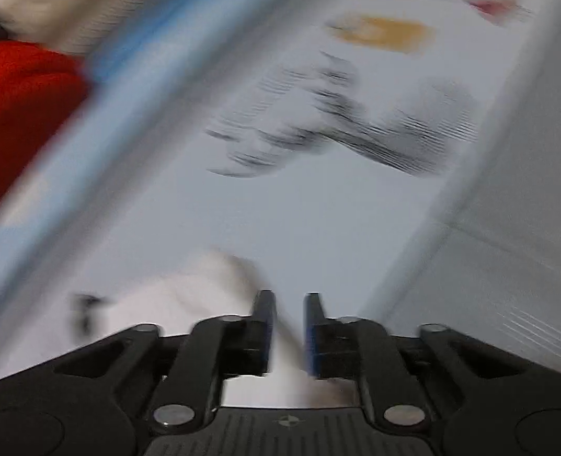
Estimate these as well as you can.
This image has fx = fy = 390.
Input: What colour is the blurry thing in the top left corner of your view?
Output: It is red.
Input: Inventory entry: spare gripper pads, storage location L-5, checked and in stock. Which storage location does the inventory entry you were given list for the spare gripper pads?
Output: Location L-5
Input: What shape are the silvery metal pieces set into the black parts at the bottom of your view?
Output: They are round.
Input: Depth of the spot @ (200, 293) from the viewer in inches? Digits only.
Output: 11.9
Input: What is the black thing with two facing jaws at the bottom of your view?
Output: It is my own gripper.
